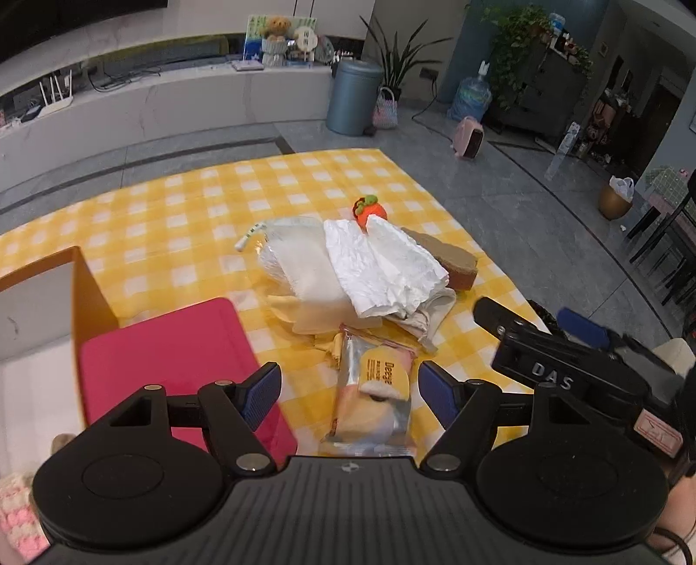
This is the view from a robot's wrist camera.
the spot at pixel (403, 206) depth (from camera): 0.53 m
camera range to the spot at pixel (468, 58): 1.95 m
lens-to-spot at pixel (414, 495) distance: 0.05 m
